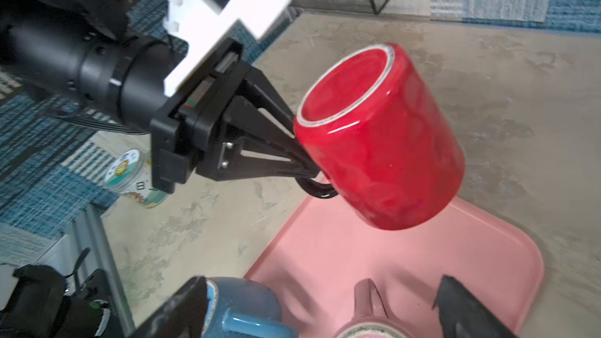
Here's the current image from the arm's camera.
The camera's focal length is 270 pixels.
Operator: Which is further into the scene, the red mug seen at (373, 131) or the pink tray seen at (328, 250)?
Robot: the pink tray
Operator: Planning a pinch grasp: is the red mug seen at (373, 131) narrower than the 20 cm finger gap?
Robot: yes
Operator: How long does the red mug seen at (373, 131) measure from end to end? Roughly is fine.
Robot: 11 cm
